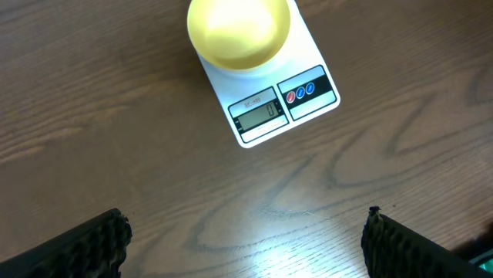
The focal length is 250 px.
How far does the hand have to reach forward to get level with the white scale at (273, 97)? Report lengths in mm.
256 mm.
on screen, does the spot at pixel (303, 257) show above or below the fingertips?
Below.
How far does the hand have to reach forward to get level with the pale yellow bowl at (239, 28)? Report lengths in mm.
280 mm.
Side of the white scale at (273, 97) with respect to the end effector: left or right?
Right.
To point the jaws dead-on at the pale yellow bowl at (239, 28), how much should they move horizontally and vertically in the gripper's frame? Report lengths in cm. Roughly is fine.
1 cm left and 6 cm up.
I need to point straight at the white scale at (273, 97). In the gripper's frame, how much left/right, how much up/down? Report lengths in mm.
33 mm right and 26 mm down.
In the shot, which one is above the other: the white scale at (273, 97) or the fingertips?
The white scale at (273, 97).
